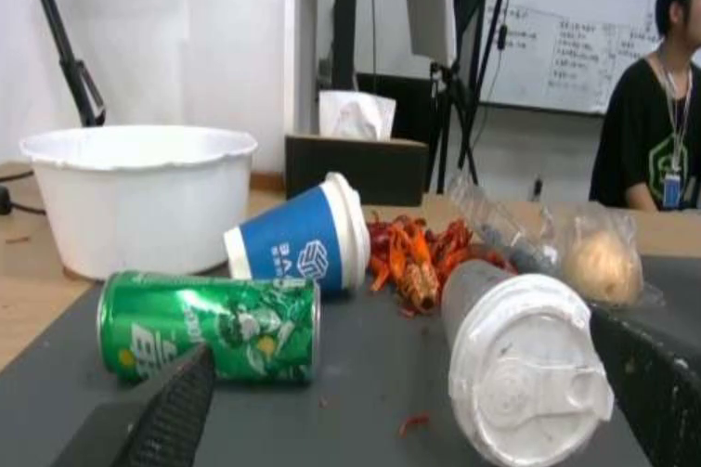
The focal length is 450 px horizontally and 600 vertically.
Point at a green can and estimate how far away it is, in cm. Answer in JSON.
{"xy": [258, 327], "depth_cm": 29.3}
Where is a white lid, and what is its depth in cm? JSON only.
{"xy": [530, 392], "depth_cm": 24.2}
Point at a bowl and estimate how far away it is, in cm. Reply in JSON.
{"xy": [137, 197], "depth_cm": 39.1}
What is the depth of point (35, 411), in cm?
28.0
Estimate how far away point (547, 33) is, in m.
2.38
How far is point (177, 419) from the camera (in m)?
0.10
